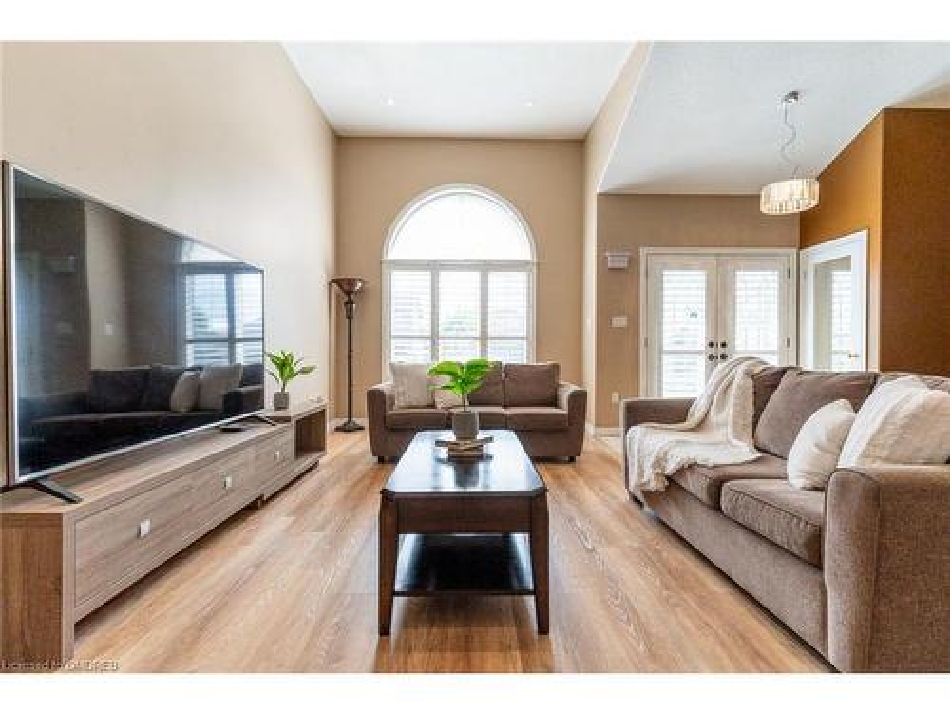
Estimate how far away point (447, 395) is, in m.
4.445
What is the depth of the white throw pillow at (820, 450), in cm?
197.9
